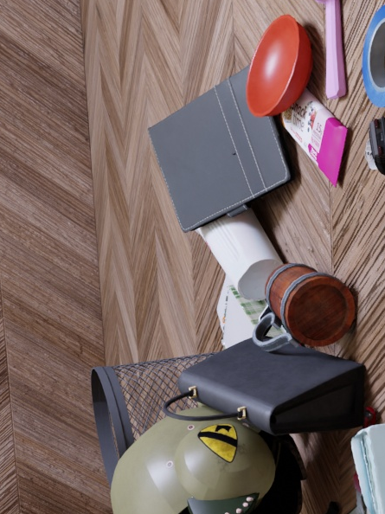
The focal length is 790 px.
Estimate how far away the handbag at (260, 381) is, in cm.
88.2
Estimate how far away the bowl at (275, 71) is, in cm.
94.9
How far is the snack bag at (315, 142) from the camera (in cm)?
94.1
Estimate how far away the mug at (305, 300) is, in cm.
91.7
